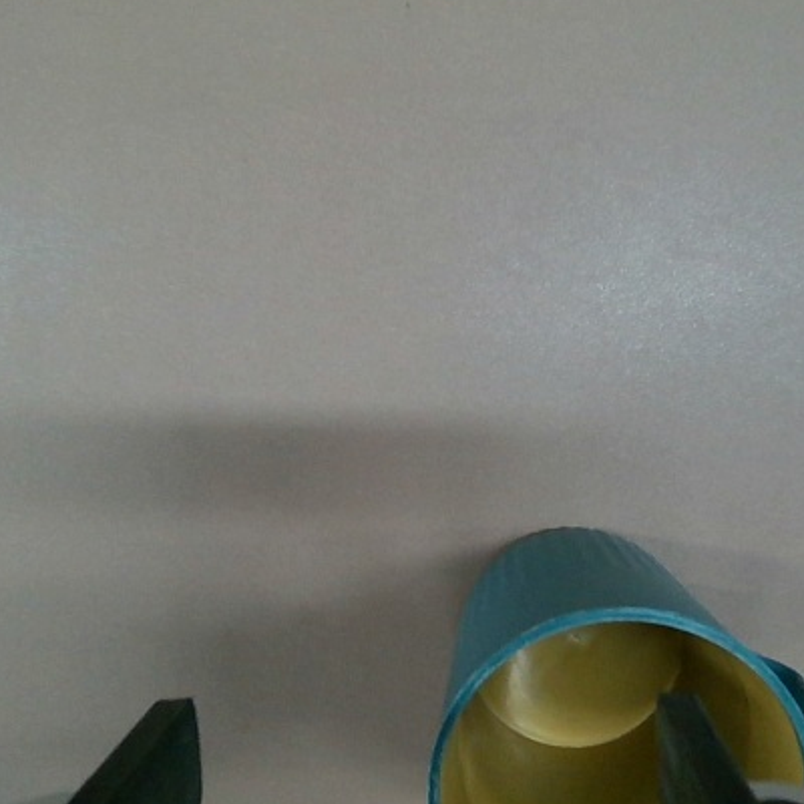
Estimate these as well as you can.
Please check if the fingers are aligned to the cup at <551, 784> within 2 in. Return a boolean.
False
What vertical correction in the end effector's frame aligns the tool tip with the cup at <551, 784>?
2.2 in down
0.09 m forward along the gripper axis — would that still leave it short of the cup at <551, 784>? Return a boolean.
False
